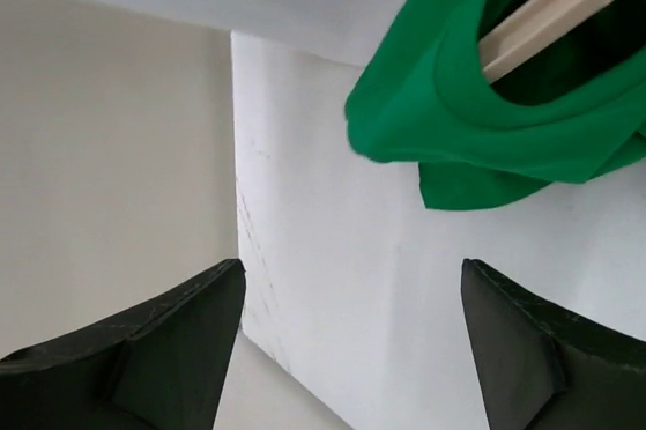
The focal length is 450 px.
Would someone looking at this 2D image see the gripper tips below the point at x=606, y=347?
No.
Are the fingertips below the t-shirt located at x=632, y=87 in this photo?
Yes.
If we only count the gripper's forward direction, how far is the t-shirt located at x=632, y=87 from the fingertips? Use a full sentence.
Measured along the approach axis, the fingertips are short of the t-shirt located at x=632, y=87 by 2.3 inches.
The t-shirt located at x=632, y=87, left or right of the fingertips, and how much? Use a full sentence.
Measured left/right from the fingertips, the t-shirt located at x=632, y=87 sits 4.0 inches right.
